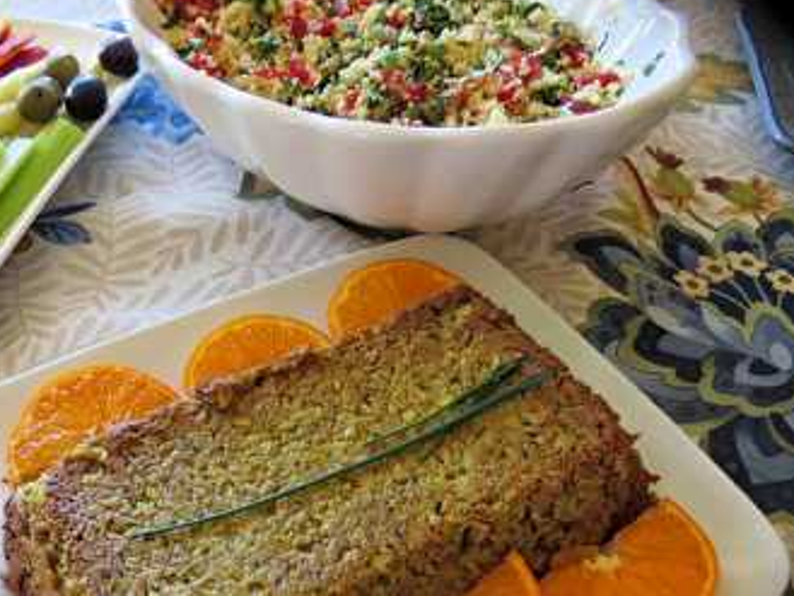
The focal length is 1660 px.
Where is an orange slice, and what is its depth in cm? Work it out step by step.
Pixel: (78, 413)
Edges: (8, 452), (153, 377)
Size in pixels = sqrt((153 - 8)^2 + (452 - 377)^2) = 163 px
Physical size ≈ 5.7 cm
Distance = focal length * physical size / size in pixels = 1660 * 5.7 / 163 = 58.0 cm
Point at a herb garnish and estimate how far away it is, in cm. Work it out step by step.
Pixel: (384, 454)
Edges: (129, 536), (553, 372)
Size in pixels = sqrt((553 - 129)^2 + (536 - 372)^2) = 455 px
Physical size ≈ 15.2 cm
Distance = focal length * physical size / size in pixels = 1660 * 15.2 / 455 = 55.5 cm
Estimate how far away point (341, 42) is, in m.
0.68
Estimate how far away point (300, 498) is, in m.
0.54
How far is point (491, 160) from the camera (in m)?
0.58
